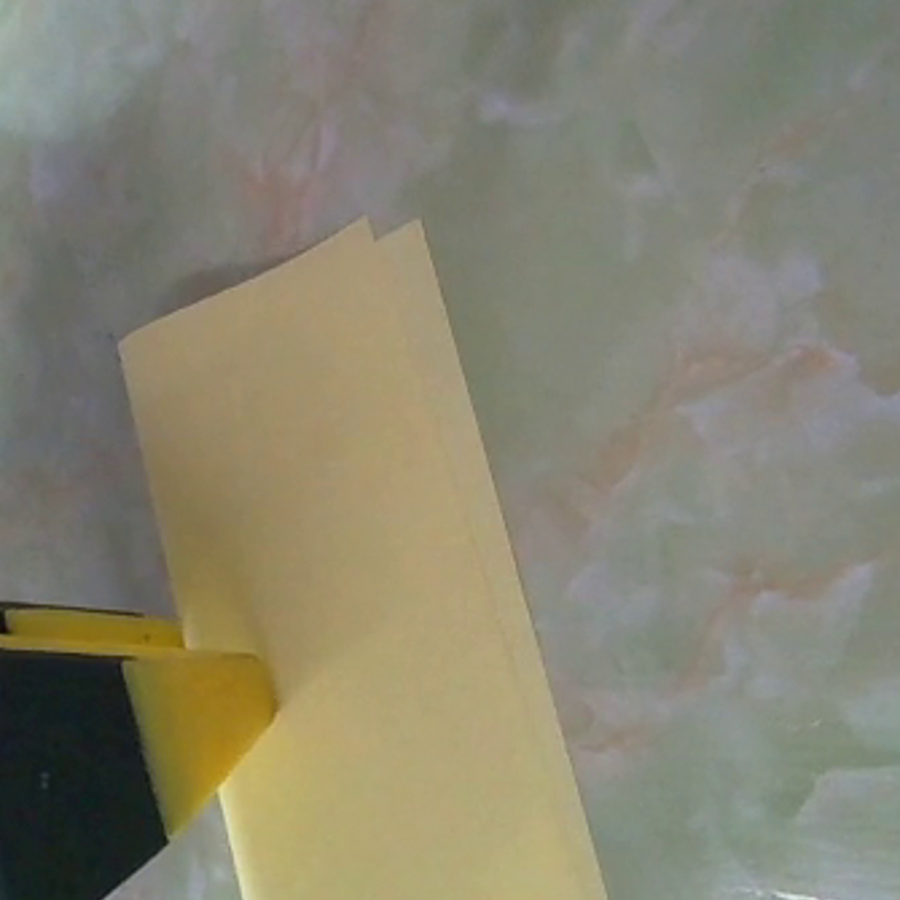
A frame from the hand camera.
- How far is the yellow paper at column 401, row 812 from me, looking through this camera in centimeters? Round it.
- 22cm
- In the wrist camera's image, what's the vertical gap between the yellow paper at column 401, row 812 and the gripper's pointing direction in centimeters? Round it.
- down 11cm
